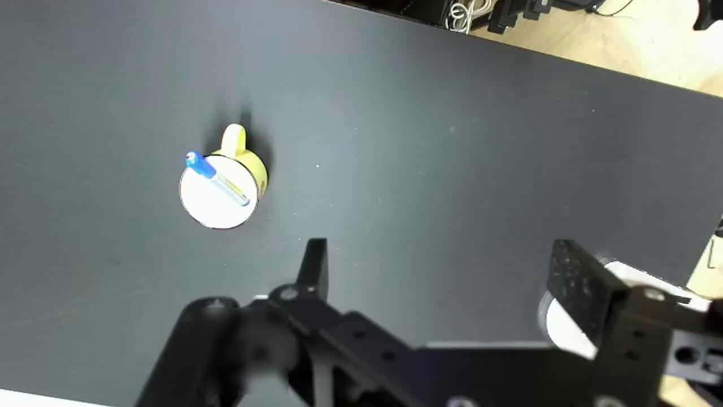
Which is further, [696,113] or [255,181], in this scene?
[696,113]

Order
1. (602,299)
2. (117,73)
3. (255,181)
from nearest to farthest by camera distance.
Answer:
1. (602,299)
2. (255,181)
3. (117,73)

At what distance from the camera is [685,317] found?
4.43 inches

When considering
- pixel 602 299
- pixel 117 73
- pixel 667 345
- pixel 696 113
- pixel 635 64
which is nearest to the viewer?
pixel 667 345

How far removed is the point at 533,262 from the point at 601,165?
0.17m

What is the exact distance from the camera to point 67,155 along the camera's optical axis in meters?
0.57

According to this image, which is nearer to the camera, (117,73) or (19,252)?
(117,73)

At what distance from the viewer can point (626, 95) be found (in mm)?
568

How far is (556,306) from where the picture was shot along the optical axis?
63.6 centimetres

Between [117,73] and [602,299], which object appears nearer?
[602,299]

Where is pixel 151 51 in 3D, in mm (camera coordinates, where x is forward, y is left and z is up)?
(534, 274, 199)

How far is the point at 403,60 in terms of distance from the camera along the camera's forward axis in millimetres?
546

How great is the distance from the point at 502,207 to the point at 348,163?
9.33 inches

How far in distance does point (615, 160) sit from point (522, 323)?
0.946 ft

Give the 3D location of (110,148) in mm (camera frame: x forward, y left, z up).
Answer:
(570, 348, 79)

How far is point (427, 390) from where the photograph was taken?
0.07 metres

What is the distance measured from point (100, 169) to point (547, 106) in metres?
0.62

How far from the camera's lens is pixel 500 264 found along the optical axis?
64.4 centimetres

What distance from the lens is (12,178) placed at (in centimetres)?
58.0

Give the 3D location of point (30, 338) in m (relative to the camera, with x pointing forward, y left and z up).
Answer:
(0.660, 0.530, -0.212)

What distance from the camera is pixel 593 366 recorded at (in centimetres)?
7.9

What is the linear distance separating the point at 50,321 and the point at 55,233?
0.504 feet
